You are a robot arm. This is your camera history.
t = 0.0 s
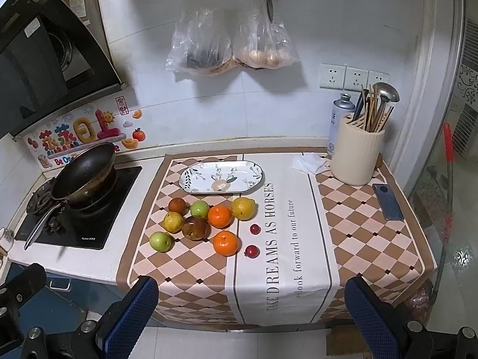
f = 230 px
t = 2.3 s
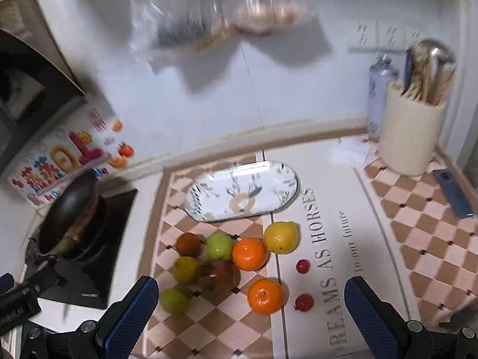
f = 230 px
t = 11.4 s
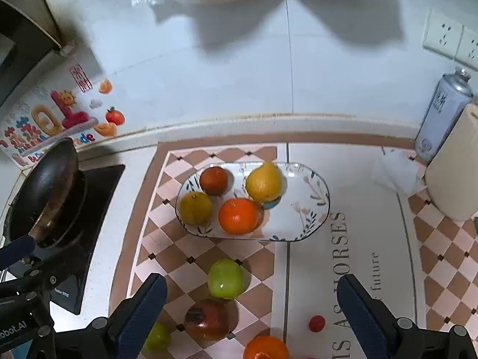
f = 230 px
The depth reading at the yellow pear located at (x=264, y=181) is 36.3 centimeters.
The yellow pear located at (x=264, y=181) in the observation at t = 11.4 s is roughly 6.8 centimeters across.
